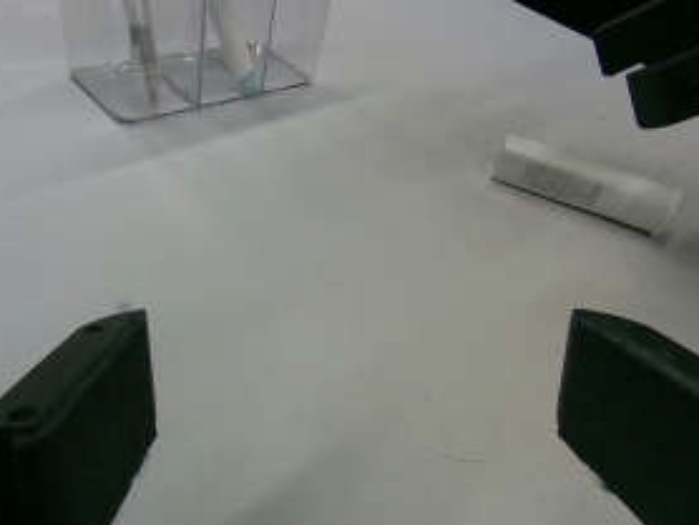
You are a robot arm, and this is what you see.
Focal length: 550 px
how far away is the tube from the camera in this shot
No need to be exact. Tell me briefly.
The camera is 27 cm from the tube.
For my lab report, what is the width of the tube? No need to be exact. Tell me briefly.
Probably around 2 cm.
I need the length of the tube. No need to be exact. Tell me briefly.
It's about 9 cm long.
